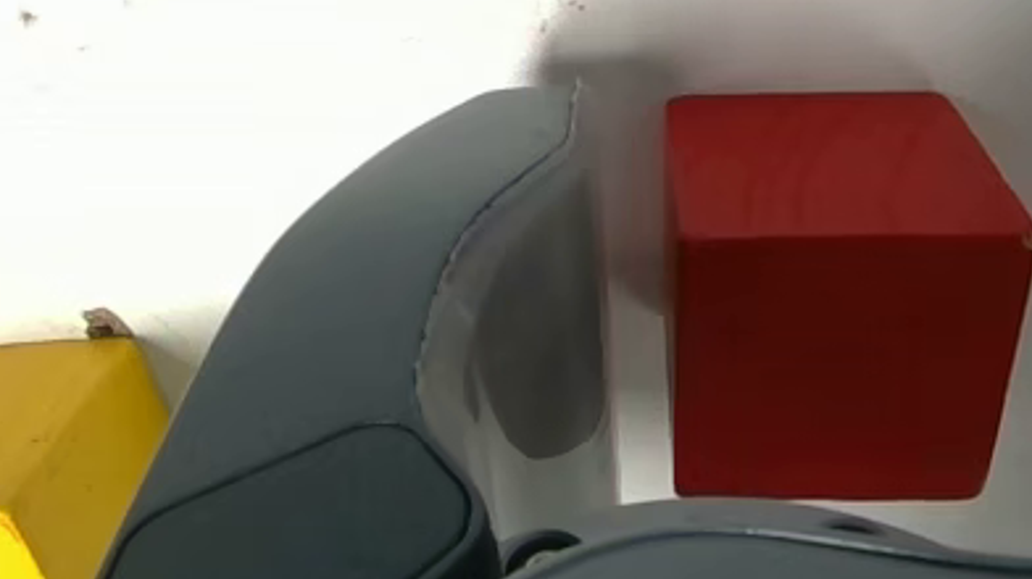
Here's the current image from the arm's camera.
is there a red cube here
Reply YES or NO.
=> YES.
